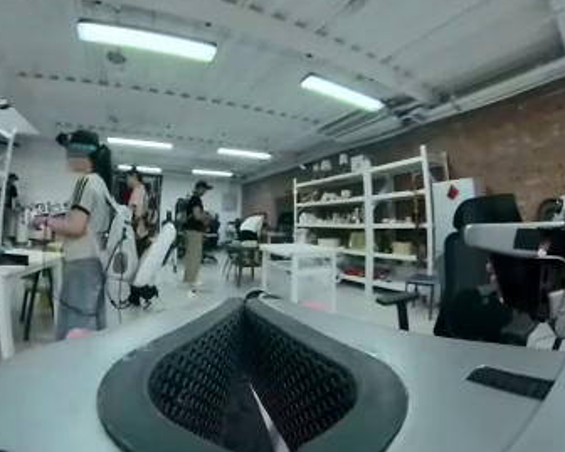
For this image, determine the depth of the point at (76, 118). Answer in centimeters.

Roughly 351.0 cm.

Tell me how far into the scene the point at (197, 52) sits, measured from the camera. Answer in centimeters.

The camera is 178.0 cm from the point at (197, 52).

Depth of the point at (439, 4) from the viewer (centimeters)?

Depth: 160.1 cm.

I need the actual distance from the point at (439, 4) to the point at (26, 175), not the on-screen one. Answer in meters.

Estimated: 7.610 m.

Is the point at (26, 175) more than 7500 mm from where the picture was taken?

no

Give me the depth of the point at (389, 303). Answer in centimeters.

Somewhere near 119.4 cm.

